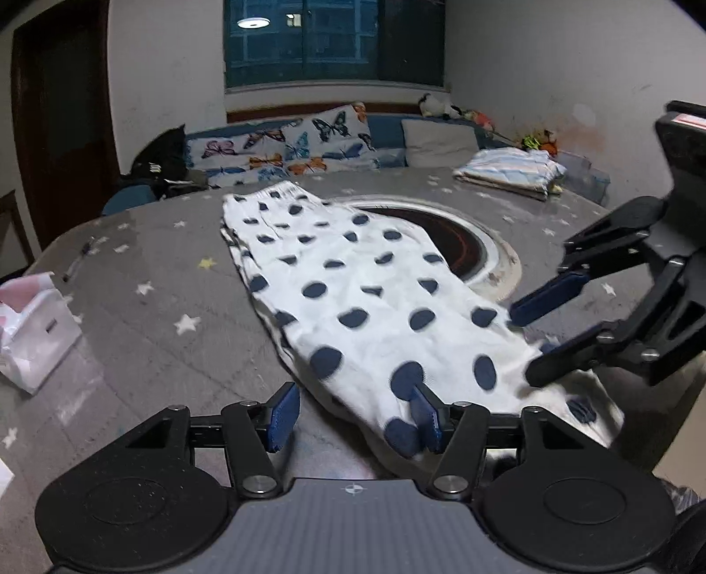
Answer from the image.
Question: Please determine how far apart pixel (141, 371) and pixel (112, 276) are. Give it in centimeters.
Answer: About 19.4 cm, straight-line.

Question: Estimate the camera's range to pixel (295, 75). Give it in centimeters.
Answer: Looks like 221.6 cm.

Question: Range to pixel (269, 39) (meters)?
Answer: Depth: 1.955 m.

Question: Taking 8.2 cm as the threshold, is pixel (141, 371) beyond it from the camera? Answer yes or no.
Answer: Yes.

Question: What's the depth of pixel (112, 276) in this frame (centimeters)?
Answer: 31.4 cm.

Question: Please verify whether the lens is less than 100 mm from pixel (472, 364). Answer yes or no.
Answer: No.

